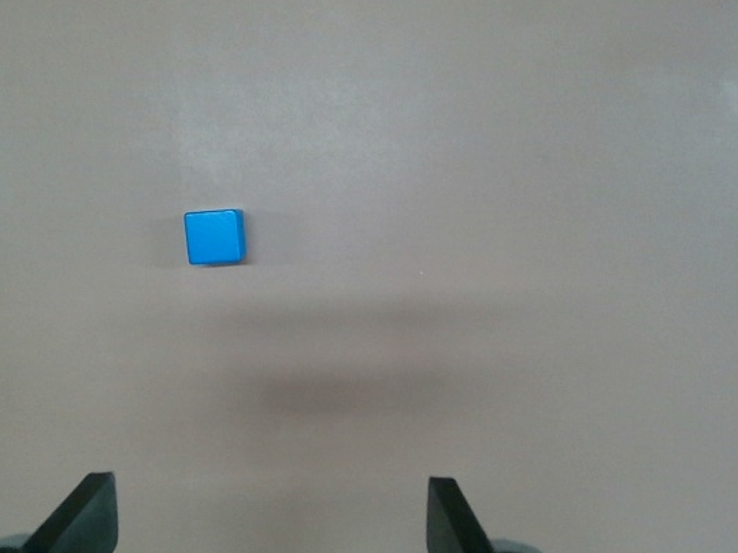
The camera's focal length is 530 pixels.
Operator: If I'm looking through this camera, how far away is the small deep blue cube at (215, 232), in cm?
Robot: 50.5 cm, roughly.
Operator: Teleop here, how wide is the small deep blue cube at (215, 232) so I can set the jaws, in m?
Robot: 0.055 m
